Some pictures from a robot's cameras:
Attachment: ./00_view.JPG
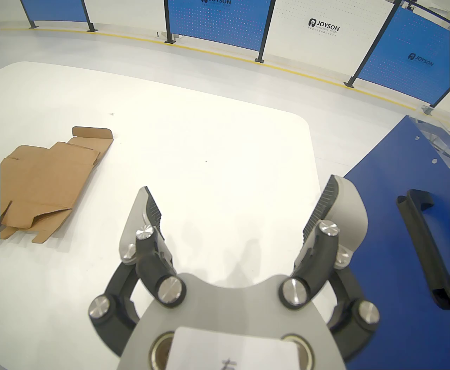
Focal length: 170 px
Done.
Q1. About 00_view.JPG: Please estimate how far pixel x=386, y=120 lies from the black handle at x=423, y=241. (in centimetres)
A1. 279.8 cm

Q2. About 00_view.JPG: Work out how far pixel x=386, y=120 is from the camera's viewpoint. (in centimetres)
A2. 216.9 cm

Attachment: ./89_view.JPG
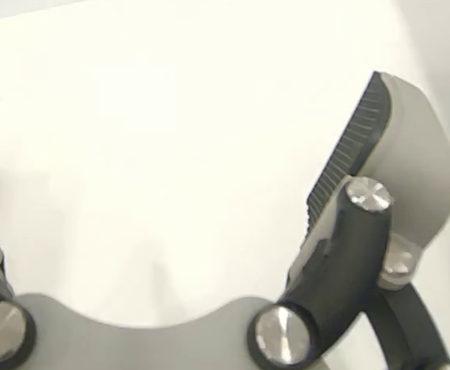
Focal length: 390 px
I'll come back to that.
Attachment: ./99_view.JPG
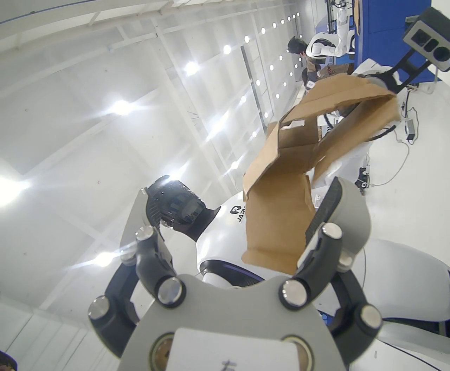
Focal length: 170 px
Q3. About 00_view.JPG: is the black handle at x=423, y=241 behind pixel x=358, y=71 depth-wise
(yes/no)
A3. No

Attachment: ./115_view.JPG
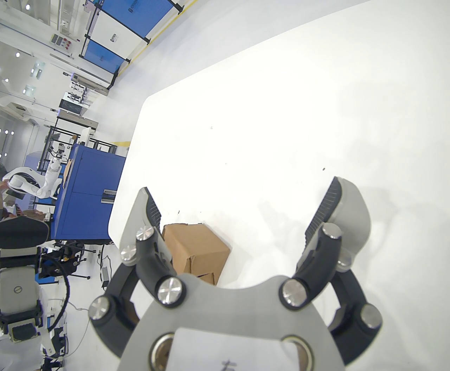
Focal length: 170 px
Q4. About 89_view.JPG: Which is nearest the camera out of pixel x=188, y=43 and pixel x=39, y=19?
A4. Pixel x=188, y=43

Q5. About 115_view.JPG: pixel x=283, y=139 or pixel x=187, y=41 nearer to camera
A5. Pixel x=283, y=139

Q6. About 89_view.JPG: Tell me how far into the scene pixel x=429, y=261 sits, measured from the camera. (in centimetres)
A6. 29.6 cm

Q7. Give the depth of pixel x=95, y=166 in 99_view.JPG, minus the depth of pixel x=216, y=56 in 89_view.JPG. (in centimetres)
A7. 274.9 cm

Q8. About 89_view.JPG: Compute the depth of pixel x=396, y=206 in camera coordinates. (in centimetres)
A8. 9.2 cm

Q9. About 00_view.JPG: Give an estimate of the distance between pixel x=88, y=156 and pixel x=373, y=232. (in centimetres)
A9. 48.4 cm

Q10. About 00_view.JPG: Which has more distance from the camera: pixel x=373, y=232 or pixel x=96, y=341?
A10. Pixel x=373, y=232

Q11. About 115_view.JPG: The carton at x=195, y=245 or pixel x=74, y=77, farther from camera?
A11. Pixel x=74, y=77

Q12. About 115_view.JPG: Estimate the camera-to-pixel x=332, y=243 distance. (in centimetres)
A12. 7.2 cm

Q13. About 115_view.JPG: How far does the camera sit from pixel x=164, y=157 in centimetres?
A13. 48.8 cm

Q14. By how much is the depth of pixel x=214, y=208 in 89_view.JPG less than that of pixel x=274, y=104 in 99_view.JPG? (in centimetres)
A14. 649.0 cm

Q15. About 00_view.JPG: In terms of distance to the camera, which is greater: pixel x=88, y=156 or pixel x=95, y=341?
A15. Pixel x=88, y=156

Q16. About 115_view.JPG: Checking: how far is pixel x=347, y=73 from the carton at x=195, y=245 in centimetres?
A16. 31.6 cm

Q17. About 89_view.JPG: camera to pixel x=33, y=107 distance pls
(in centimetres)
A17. 43.4 cm

